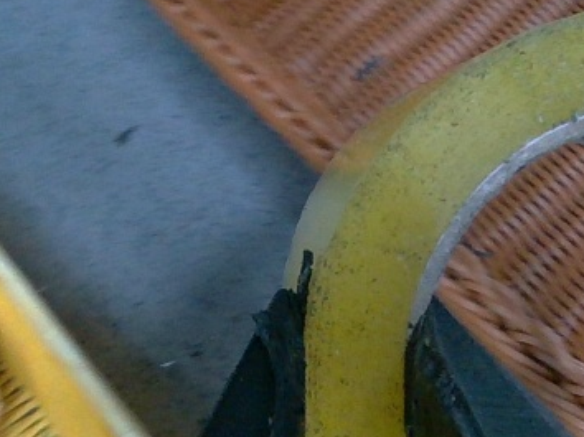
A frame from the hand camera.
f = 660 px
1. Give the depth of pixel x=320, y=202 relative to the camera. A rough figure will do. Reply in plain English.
About 107 millimeters.
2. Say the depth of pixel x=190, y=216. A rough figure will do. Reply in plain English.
The depth is 307 millimeters.
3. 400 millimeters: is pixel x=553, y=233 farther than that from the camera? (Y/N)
N
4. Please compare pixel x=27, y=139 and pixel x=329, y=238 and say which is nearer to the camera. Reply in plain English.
It looks like pixel x=329, y=238 is nearer.
